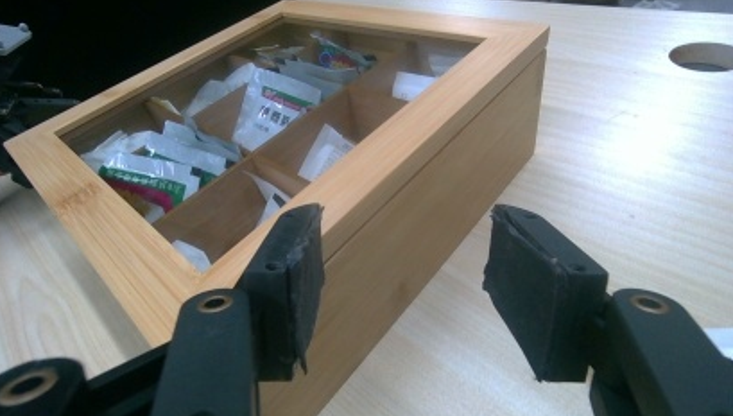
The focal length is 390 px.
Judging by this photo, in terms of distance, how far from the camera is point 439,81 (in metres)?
0.19

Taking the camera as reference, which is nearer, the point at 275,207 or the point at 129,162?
the point at 275,207

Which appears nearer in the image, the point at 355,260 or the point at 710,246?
the point at 355,260

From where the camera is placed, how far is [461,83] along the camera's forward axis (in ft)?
0.59

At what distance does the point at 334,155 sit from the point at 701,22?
36.7 cm

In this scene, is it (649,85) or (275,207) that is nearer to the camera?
(275,207)

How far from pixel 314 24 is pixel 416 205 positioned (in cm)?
20.5

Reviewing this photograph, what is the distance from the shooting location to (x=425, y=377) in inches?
7.00

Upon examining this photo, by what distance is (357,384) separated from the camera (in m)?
0.18

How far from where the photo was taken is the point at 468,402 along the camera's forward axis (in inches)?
6.58

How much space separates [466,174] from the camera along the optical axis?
19.7 centimetres

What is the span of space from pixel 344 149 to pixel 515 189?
112 mm

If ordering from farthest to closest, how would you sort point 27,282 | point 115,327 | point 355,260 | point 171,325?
point 27,282, point 115,327, point 355,260, point 171,325

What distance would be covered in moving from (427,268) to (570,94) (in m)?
0.20

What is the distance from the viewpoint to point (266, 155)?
0.645 feet

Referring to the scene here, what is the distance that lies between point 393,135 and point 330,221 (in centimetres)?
5.0

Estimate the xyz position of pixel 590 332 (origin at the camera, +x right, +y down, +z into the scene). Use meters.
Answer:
(0.041, 0.023, 0.071)

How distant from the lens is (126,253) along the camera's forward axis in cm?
14.3

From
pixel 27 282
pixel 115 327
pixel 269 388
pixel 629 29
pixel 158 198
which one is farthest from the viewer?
pixel 629 29

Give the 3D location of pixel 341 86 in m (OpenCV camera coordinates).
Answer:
(-0.014, -0.070, 0.224)

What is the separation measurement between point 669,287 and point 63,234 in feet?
1.32

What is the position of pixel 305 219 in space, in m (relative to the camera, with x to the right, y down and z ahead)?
(-0.014, 0.003, 0.092)

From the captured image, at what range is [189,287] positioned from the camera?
0.12 m
